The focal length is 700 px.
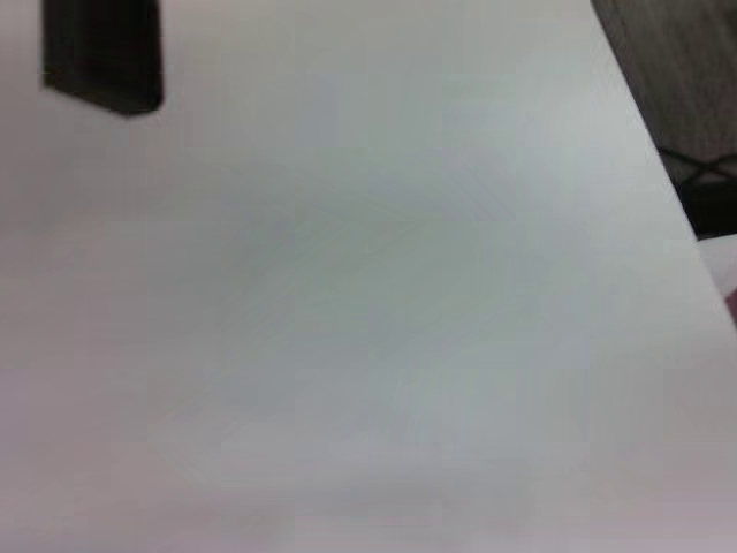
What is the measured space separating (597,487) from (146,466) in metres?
0.157

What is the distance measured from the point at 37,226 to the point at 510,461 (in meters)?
0.203

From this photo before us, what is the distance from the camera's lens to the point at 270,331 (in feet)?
0.874

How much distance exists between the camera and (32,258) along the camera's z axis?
276 mm

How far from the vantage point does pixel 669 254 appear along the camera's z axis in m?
0.280

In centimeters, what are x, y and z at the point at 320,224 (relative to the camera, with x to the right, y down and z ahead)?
(-1.6, -2.3, 28.4)

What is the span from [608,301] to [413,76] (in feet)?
0.420

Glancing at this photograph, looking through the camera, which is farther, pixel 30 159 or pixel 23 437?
pixel 30 159

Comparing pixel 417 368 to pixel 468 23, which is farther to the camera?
pixel 468 23

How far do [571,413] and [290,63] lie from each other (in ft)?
0.619

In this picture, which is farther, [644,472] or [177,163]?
[177,163]

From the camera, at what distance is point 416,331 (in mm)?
267

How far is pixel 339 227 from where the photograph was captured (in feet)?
0.928

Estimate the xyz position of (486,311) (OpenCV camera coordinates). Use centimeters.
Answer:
(4.8, 1.2, 27.0)

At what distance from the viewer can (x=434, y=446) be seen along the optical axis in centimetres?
25.1

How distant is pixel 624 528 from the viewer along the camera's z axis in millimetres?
242

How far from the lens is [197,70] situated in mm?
311

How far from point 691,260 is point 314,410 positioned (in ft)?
0.521

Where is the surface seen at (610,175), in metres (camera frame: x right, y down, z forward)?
(0.104, -0.044, 0.293)

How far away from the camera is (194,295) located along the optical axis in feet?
0.890

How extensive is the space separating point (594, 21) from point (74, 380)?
27.1 centimetres
